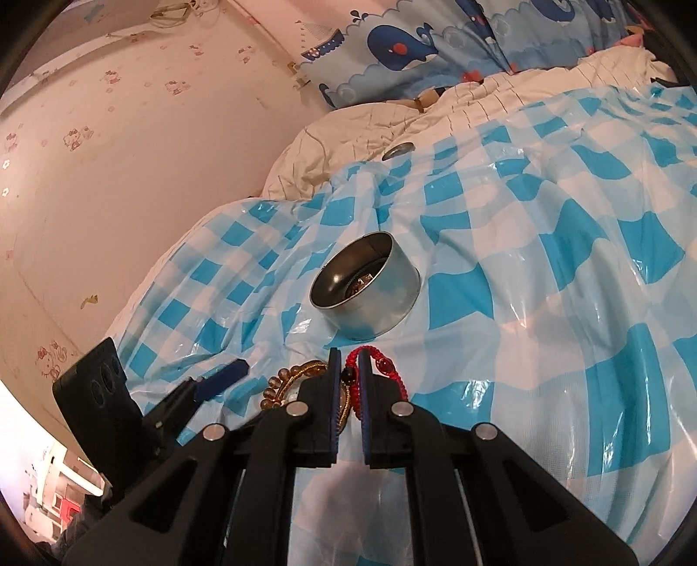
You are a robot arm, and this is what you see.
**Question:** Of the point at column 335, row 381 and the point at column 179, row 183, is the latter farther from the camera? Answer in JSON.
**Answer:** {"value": true}

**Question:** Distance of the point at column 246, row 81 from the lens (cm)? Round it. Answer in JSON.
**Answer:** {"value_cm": 100}

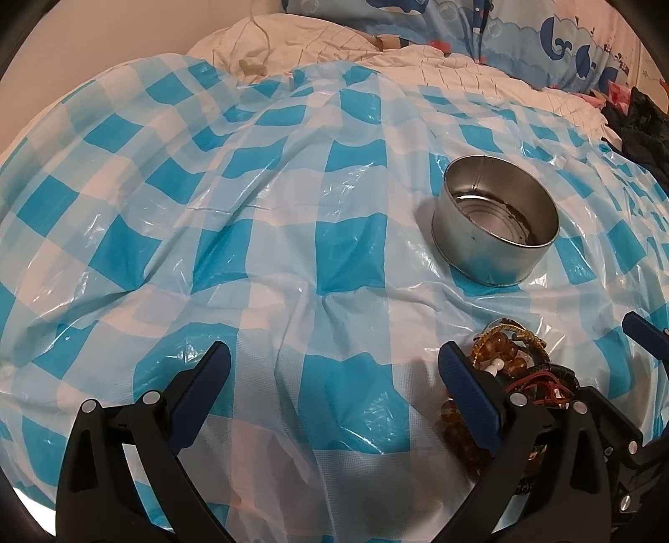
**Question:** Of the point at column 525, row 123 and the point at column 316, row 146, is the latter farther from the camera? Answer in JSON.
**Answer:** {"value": false}

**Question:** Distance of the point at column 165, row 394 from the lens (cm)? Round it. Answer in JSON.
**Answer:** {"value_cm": 7}

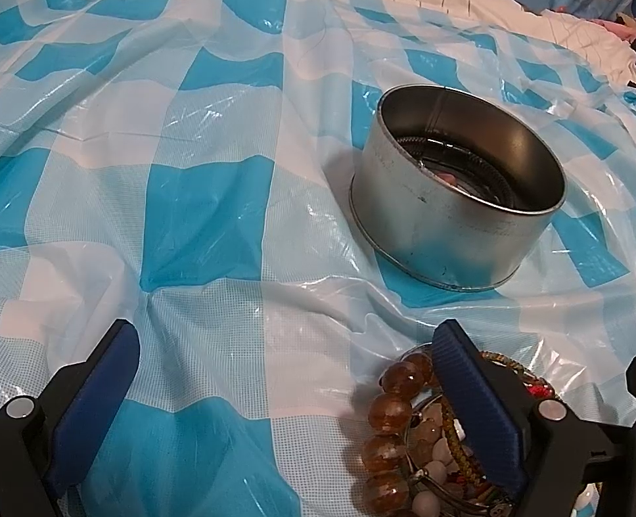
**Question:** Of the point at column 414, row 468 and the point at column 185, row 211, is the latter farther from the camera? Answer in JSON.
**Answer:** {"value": true}

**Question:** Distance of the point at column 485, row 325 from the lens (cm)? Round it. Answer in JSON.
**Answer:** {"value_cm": 15}

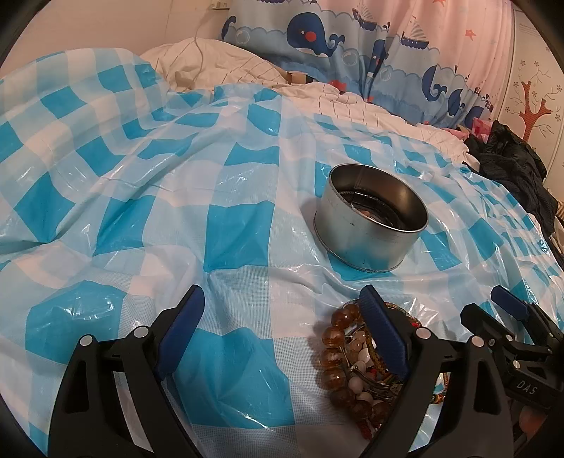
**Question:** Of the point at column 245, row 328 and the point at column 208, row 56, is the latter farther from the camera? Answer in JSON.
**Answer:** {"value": true}

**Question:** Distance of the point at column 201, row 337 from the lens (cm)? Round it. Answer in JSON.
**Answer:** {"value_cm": 10}

